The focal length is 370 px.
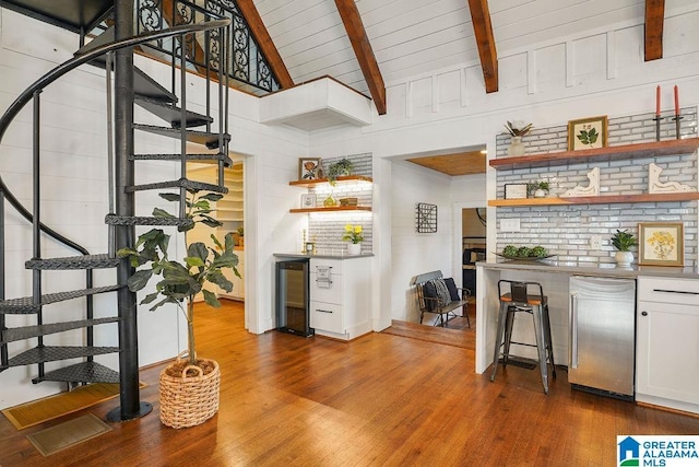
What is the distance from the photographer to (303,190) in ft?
17.2

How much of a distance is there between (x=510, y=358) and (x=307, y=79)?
4108 millimetres

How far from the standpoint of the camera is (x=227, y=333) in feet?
15.0

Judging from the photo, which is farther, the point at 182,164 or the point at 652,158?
the point at 652,158

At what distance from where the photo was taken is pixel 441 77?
4.18 m

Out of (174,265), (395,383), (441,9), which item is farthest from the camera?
(441,9)

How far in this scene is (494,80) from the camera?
375 centimetres

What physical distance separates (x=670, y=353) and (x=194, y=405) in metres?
3.22

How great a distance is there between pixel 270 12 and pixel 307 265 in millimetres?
3054

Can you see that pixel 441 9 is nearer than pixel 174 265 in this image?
No

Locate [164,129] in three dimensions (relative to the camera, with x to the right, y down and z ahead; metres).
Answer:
(-1.24, -0.69, 2.48)

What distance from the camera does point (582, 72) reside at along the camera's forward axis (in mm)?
3404

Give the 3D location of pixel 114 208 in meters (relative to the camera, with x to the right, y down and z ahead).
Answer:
(-1.66, -0.18, 2.63)

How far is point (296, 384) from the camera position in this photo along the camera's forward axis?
3.06 metres

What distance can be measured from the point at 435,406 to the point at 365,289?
80.3 inches

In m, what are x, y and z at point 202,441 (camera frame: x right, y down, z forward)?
(-0.89, 1.25, 2.25)

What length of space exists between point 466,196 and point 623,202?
4.29 metres

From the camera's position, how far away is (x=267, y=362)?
11.7ft

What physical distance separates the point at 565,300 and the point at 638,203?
103 cm

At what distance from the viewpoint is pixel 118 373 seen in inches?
108

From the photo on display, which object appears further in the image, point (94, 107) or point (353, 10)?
point (353, 10)

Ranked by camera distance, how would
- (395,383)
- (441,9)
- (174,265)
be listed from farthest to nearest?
(441,9) > (395,383) > (174,265)

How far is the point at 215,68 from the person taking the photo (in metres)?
4.40
